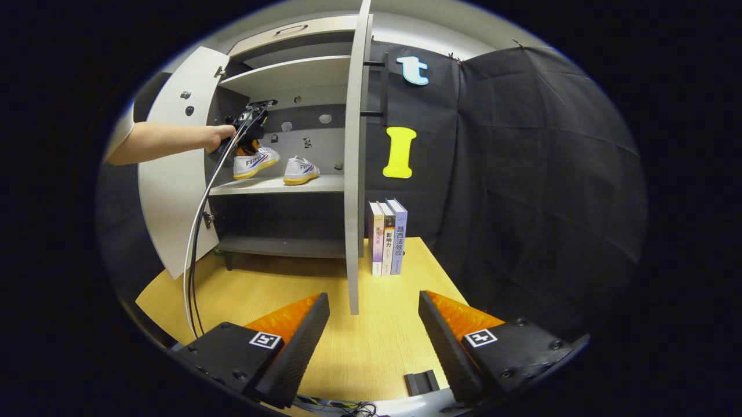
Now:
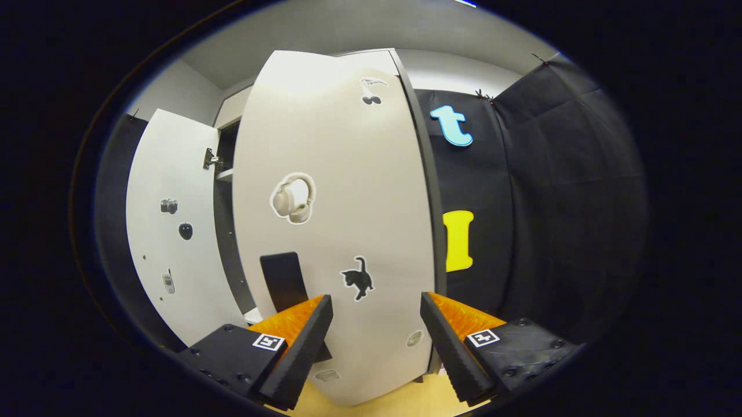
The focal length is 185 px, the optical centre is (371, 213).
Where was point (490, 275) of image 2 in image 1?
[430, 194]
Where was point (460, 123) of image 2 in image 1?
[421, 69]
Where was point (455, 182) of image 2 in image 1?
[406, 108]
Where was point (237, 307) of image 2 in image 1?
[208, 179]
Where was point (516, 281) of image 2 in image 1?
[455, 206]
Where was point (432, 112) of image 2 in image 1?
[399, 58]
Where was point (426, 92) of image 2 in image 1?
[401, 46]
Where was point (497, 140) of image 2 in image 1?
[454, 88]
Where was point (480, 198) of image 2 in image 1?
[427, 124]
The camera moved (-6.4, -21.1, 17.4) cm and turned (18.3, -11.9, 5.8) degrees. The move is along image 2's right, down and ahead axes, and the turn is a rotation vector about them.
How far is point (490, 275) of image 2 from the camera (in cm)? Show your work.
Match in image 1: (430, 194)
Lens distortion: too large to triangulate
Depth ≈ 72.2 cm
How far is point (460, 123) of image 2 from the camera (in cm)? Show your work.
Match in image 1: (421, 69)
Lens distortion: too large to triangulate
Depth ≈ 75.5 cm
